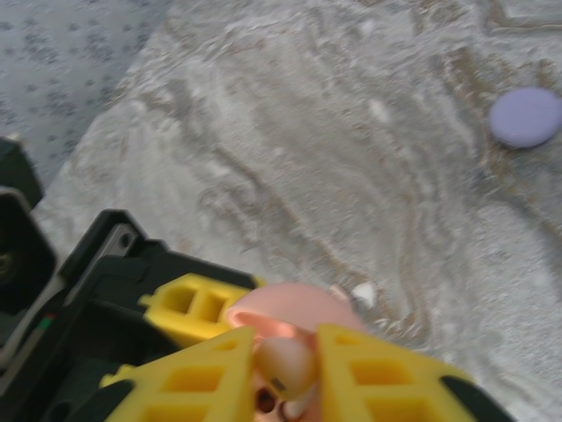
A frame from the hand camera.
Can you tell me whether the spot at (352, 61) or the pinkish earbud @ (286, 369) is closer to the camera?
The pinkish earbud @ (286, 369)
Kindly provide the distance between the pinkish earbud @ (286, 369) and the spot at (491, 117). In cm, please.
28.7 centimetres
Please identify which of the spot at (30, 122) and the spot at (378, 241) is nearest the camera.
The spot at (378, 241)
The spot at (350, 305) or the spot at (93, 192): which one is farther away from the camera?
The spot at (93, 192)
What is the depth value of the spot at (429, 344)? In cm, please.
26.5 centimetres
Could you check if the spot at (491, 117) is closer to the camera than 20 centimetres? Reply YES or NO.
NO
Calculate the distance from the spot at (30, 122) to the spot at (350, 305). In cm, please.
58.5 centimetres
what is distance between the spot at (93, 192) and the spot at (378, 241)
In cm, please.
42.7 centimetres
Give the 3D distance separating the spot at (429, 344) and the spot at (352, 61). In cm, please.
29.4 centimetres
